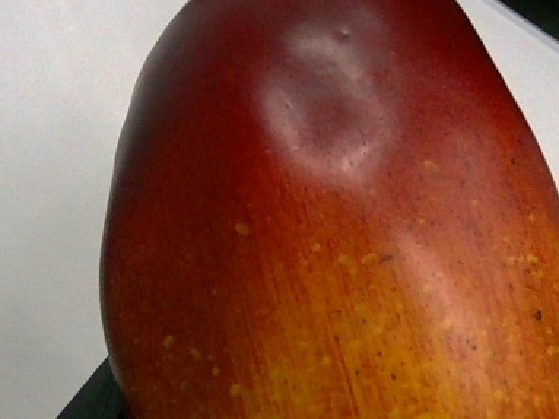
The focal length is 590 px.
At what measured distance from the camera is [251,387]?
2.47 inches

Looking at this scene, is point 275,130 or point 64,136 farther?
point 64,136

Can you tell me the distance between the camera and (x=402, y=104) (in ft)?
0.225

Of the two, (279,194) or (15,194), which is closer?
(279,194)

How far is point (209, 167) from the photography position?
6.7cm

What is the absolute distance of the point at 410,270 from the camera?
6.3cm

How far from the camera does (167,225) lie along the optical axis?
0.223 feet

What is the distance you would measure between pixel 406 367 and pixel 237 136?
0.031 metres

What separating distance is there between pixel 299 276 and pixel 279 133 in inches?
0.64

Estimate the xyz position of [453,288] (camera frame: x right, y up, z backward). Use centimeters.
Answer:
(1.9, -0.8, -6.3)

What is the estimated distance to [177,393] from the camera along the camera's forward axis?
0.062 m

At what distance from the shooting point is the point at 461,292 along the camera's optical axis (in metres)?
0.063

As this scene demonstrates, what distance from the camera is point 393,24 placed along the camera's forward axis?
74 millimetres

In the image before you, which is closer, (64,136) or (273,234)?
(273,234)

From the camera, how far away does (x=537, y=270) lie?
6.7 centimetres

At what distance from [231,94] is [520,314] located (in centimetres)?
4.0

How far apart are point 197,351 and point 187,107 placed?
2.9 centimetres

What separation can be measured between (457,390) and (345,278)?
1.7cm

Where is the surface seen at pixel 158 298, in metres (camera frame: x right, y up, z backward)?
(-0.013, -0.010, -0.065)

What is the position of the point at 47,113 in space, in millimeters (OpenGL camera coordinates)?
(-82, 34, -208)
